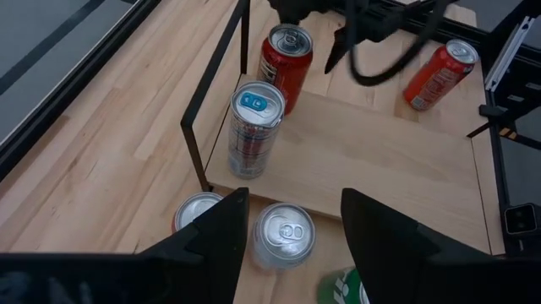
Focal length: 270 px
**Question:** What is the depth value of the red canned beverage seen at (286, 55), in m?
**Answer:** 0.310 m.

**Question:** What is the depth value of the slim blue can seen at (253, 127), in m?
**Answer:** 0.257 m.

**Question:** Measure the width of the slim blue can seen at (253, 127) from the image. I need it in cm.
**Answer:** 4.7 cm.

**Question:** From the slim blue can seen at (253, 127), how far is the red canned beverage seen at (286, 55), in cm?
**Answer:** 10.7 cm.

